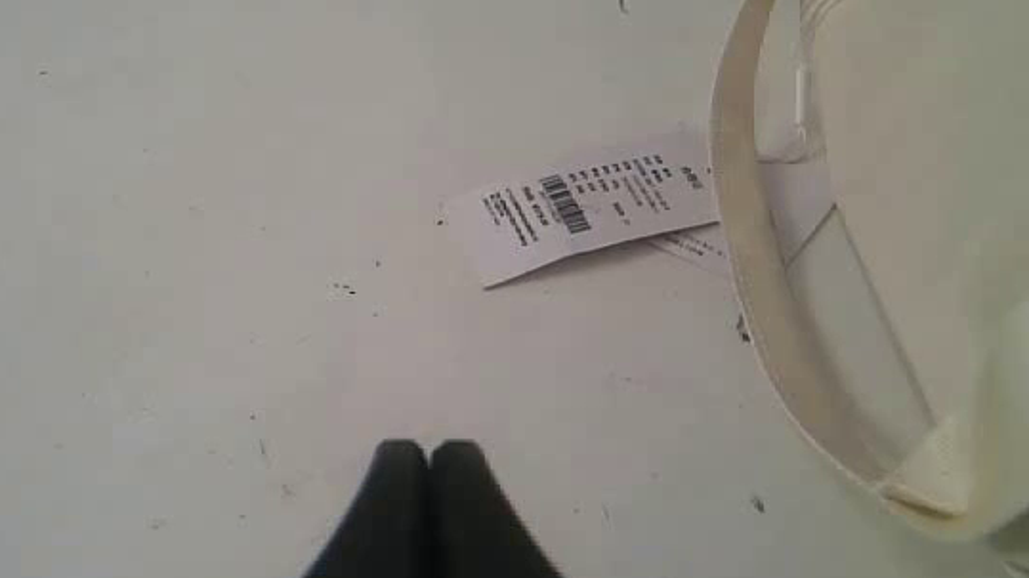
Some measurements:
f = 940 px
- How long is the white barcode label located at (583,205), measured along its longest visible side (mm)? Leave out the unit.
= 101
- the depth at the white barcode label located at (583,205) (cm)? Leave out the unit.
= 35.2
